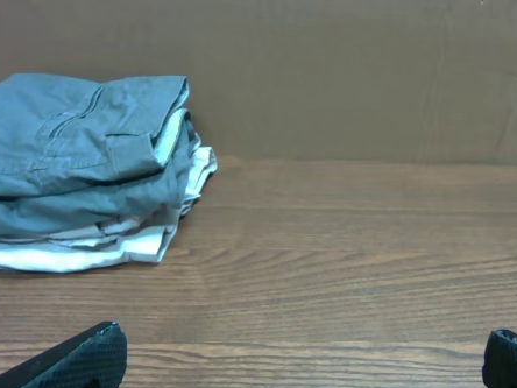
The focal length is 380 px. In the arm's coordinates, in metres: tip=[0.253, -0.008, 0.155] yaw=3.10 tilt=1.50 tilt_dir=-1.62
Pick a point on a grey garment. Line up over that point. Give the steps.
Grey garment: at (48, 168)
Where the gripper would land: below the image
Offset right in the image ≈ -0.229 m
Offset up in the image ≈ 0.245 m
Image right, in the arm's axes = (cos(yaw), sin(yaw)) = (cos(3.10), sin(3.10)) = (-0.999, 0.042)
Image up, in the arm's axes = (-sin(yaw), cos(yaw)) = (-0.042, -0.999)
Move = offset right × image right + offset up × image up = -0.229 × (-0.999, 0.042) + 0.245 × (-0.042, -0.999) = (0.218, -0.254) m
Target = tip + move = (0.253, -0.008) + (0.218, -0.254) = (0.471, -0.262) m
Distance to move = √(0.218² + (-0.254)²) = 0.335 m
Lined up before moving (within 0.02 m)? 0.335 ≥ 0.02, so no
